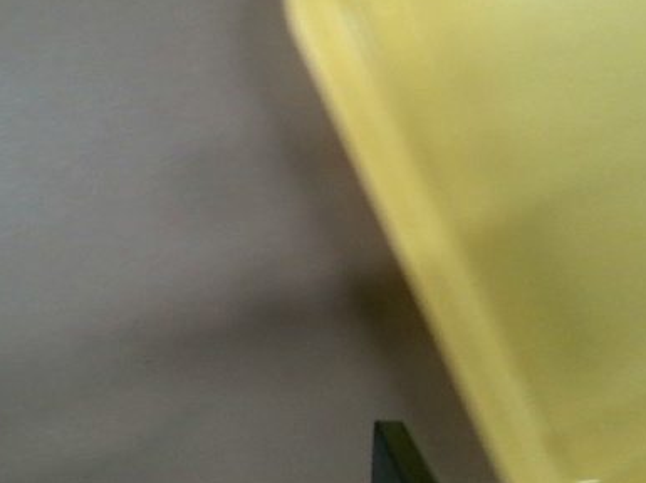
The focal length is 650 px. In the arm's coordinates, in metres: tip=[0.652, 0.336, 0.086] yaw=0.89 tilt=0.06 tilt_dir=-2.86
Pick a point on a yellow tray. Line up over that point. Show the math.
Yellow tray: at (522, 0)
Spot straight below the gripper: (212, 331)
Error right in the image ≈ 0.115 m
Error up in the image ≈ 0.123 m
Image right, in the arm's axes = (cos(yaw), sin(yaw)) = (cos(0.89), sin(0.89)) = (0.629, 0.777)
Image up, in the arm's axes = (-sin(yaw), cos(yaw)) = (-0.777, 0.629)
Move = error right · image right + error up · image up = 0.115 · (0.629, 0.777) + 0.123 · (-0.777, 0.629) = (-0.023, 0.167) m
New position = tip + move = (0.652, 0.336) + (-0.023, 0.167) = (0.629, 0.503) m
Length of the move = √((-0.023)² + 0.167²) = 0.169 m
Lined up to begin with (within 0.02 m)? 0.169 ≥ 0.02, so no
